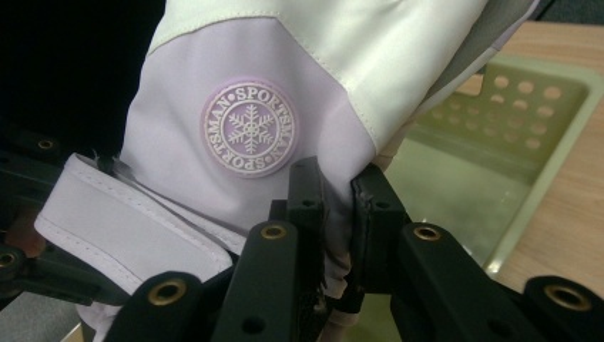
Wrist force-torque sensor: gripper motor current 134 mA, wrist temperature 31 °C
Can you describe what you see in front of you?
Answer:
My black gripper is in the foreground, with a pale lilac and white fabric item between its jaws. The fabric has a round emblem with a snowflake and the word 'SPORTSMAN' on it. Behind it on the right is a pale green plastic basket with round holes, next to a light wood-look surface.
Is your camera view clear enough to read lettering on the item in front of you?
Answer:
Yes, the picture is a little soft and dim in places, but the lettering on the emblem is readable.
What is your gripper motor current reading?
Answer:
My gripper motor current reads 134 mA.
I need the actual distance from the spot at pixel (420, 27) to the snowflake badge at pixel (250, 128), not the on-screen one. Roughly is fine.
Answer:
0.06m.
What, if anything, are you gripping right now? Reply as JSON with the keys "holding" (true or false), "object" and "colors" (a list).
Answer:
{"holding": true, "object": "fabric item", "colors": ["pale lilac", "white"]}
In this picture, how far from the camera is the spot at pixel (268, 16)? Roughly is fine.
Answer:
0.09m.
